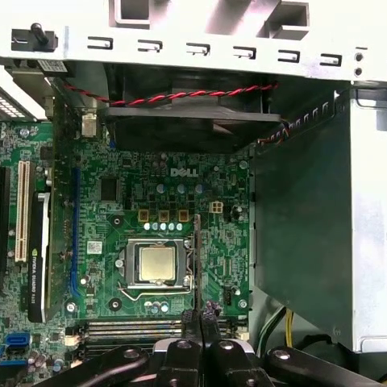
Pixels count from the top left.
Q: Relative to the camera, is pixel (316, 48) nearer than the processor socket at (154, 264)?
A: yes
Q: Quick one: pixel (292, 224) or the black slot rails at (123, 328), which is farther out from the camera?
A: black slot rails at (123, 328)
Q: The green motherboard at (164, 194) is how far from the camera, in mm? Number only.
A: 298
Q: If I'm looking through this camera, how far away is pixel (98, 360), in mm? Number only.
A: 103
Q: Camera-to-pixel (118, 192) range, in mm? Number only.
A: 291
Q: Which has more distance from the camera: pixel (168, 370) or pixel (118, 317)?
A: pixel (118, 317)
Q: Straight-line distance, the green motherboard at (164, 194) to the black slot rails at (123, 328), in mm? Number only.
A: 128
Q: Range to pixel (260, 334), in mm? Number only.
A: 301
